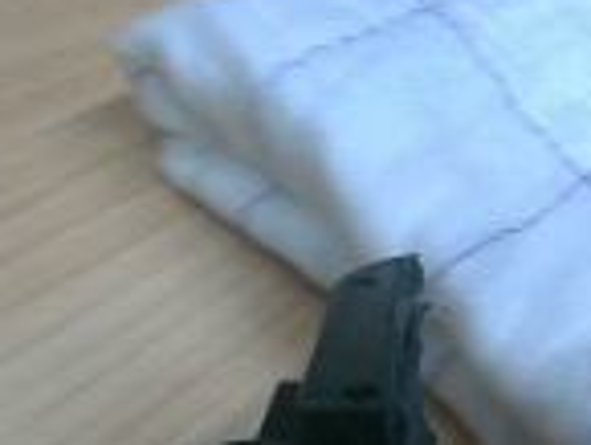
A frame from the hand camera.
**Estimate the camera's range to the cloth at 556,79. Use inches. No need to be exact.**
It's about 7 in away.

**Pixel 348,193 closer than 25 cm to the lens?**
Yep

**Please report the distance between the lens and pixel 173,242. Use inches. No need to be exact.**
I'd say 7 in.

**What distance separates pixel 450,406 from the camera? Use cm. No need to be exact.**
Its depth is about 14 cm.

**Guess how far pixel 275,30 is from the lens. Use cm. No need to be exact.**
16 cm, roughly.

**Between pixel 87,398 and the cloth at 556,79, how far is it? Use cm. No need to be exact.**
Close to 10 cm.

